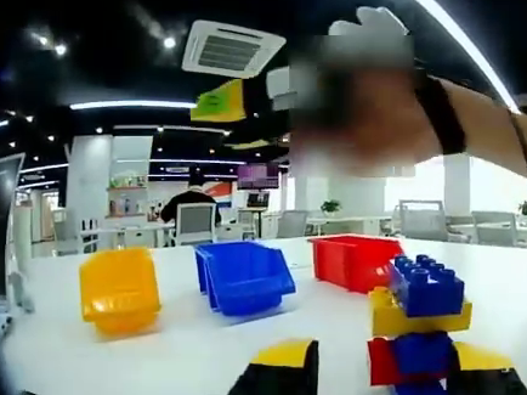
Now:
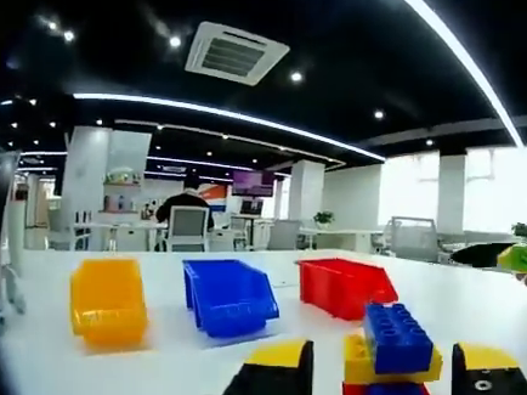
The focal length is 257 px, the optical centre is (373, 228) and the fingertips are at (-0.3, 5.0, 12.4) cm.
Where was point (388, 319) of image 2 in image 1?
[414, 263]
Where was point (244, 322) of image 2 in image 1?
[260, 299]
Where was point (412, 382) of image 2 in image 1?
[442, 330]
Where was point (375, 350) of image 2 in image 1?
[405, 293]
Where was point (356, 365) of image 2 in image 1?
[385, 313]
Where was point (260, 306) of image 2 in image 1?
[275, 283]
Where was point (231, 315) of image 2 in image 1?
[247, 293]
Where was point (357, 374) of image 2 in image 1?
[386, 325]
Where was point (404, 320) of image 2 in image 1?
[431, 264]
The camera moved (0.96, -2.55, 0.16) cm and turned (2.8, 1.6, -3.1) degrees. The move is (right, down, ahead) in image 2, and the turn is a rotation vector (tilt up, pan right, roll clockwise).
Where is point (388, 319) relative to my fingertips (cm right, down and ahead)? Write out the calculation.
Match in image 1: (414, 263)
Lens distortion: too large to triangulate
Depth by eye ≈ 16.0 cm
Right of the camera ≈ 0.9 cm
Down from the camera ≈ 5.9 cm
Offset = (right, down, depth) - fingertips = (0.9, 5.9, 16.0) - (-0.3, 5.0, 12.4) = (1.2, 0.9, 3.6) cm
Would closing now pinch that exact spot? no
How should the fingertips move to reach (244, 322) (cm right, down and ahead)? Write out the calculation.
Match in image 1: (260, 299)
Lens distortion: too large to triangulate
Depth by eye ≈ 29.1 cm
Right of the camera ≈ -17.0 cm
Down from the camera ≈ 12.5 cm
Offset = (right, down, depth) - fingertips = (-17.0, 12.5, 29.1) - (-0.3, 5.0, 12.4) = (-16.7, 7.5, 16.7) cm
Would closing now pinch that exact spot? no
